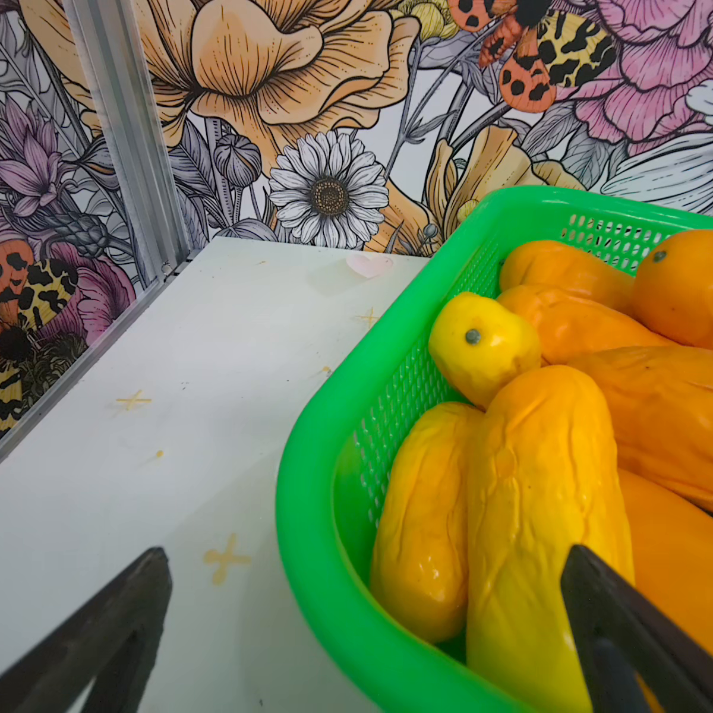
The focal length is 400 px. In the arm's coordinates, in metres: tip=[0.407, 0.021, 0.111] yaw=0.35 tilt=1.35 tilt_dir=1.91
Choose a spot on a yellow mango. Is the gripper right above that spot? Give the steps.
Yellow mango: pixel (417, 580)
Spot straight below the gripper: (370, 595)
Error right in the image ≈ 0.018 m
Error up in the image ≈ 0.021 m
Image right, in the arm's axes = (cos(yaw), sin(yaw)) = (cos(0.35), sin(0.35)) = (0.939, 0.343)
Image up, in the arm's axes = (-sin(yaw), cos(yaw)) = (-0.343, 0.939)
Move = error right · image right + error up · image up = 0.018 · (0.939, 0.343) + 0.021 · (-0.343, 0.939) = (0.010, 0.026) m
New position = tip + move = (0.407, 0.021) + (0.010, 0.026) = (0.417, 0.047) m
Distance to move = √(0.010² + 0.026²) = 0.028 m
Lined up (within 0.02 m)? 0.028 ≥ 0.02, so no
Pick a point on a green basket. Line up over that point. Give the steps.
Green basket: pixel (330, 587)
Spot straight below the gripper: (370, 595)
Error right in the image ≈ -0.011 m
Error up in the image ≈ 0.002 m
Image right, in the arm's axes = (cos(yaw), sin(yaw)) = (cos(0.35), sin(0.35)) = (0.939, 0.343)
Image up, in the arm's axes = (-sin(yaw), cos(yaw)) = (-0.343, 0.939)
Move = error right · image right + error up · image up = -0.011 · (0.939, 0.343) + 0.002 · (-0.343, 0.939) = (-0.011, -0.002) m
New position = tip + move = (0.407, 0.021) + (-0.011, -0.002) = (0.396, 0.019) m
Distance to move = √((-0.011)² + (-0.002)²) = 0.011 m
Lined up to begin with (within 0.02 m)? 0.011 < 0.02, so yes
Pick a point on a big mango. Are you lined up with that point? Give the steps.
Big mango: pixel (544, 496)
Spot straight below the gripper: (370, 595)
Error right in the image ≈ 0.058 m
Error up in the image ≈ 0.032 m
Image right, in the arm's axes = (cos(yaw), sin(yaw)) = (cos(0.35), sin(0.35)) = (0.939, 0.343)
Image up, in the arm's axes = (-sin(yaw), cos(yaw)) = (-0.343, 0.939)
Move = error right · image right + error up · image up = 0.058 · (0.939, 0.343) + 0.032 · (-0.343, 0.939) = (0.043, 0.050) m
New position = tip + move = (0.407, 0.021) + (0.043, 0.050) = (0.450, 0.071) m
Distance to move = √(0.043² + 0.050²) = 0.066 m
Lined up (within 0.02 m)? 0.066 ≥ 0.02, so no
